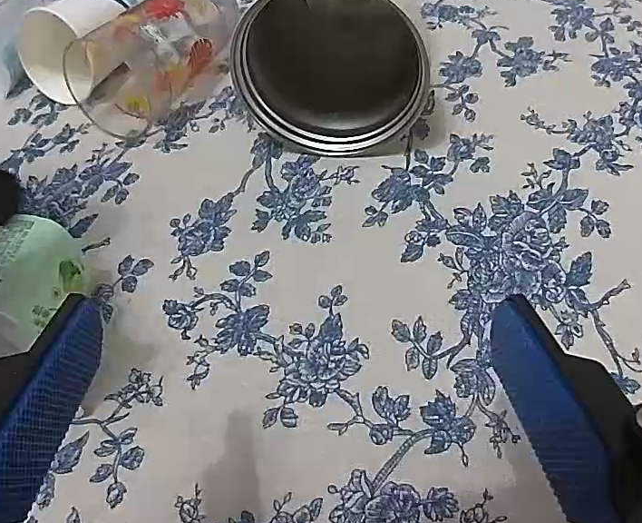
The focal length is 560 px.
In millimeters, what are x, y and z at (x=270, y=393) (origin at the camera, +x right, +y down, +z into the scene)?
(-18, 48, 199)

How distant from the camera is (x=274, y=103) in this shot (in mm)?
263

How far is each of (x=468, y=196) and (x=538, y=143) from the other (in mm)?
52

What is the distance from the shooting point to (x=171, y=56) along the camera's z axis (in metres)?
0.278

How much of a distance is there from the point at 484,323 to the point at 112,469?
0.479ft

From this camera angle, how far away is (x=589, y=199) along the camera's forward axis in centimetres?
23.2

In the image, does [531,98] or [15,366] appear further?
[531,98]

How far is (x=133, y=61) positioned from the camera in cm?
28.5

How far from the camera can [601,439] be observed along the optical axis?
78 millimetres

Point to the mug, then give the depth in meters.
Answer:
(336,62), 0.265 meters

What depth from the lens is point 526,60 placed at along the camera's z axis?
0.301m

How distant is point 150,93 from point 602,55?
0.280 metres

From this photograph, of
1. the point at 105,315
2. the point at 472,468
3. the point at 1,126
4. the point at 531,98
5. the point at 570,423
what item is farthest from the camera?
the point at 1,126

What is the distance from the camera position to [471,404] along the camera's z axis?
0.186m

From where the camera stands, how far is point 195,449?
18.7cm

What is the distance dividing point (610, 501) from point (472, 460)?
10.7cm

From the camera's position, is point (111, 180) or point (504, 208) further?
point (111, 180)

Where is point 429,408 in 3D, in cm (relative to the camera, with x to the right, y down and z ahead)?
(3.7, 5.2, 18.8)
